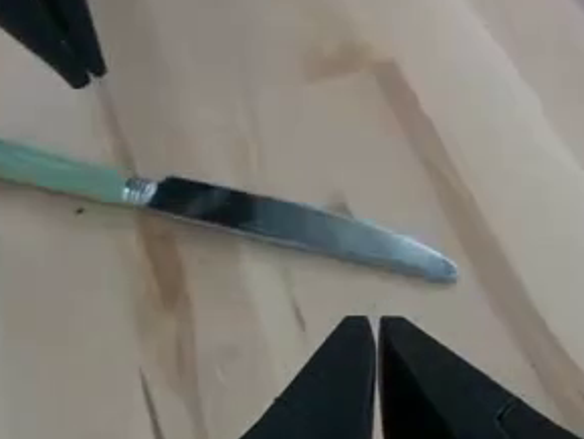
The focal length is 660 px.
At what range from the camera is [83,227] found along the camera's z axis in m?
0.251

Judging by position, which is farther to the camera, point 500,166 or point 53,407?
point 500,166

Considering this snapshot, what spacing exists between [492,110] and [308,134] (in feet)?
0.244

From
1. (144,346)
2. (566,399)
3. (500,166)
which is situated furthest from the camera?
(500,166)

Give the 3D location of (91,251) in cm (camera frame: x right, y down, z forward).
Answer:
(-7.3, 1.2, 24.5)

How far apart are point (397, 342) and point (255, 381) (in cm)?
12.9

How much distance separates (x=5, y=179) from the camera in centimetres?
26.6

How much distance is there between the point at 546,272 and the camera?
0.223 m

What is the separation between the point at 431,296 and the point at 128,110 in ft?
0.483

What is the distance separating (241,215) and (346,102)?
0.220ft

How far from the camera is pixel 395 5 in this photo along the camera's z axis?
29.7 centimetres

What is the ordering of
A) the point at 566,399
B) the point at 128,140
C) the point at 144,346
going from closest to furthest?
the point at 566,399 → the point at 144,346 → the point at 128,140

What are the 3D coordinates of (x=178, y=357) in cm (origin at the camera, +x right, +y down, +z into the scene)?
(-3.7, 4.6, 22.0)

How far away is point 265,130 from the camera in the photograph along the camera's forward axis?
0.875 feet

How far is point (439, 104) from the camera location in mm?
266

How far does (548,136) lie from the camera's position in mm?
252

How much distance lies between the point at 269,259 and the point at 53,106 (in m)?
0.122

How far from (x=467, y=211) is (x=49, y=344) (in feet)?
0.507

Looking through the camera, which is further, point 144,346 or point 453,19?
point 453,19

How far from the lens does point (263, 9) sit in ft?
0.996

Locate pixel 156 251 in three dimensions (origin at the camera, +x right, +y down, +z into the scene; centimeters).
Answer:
(-4.9, 1.2, 24.2)

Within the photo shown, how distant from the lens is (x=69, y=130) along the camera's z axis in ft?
0.906
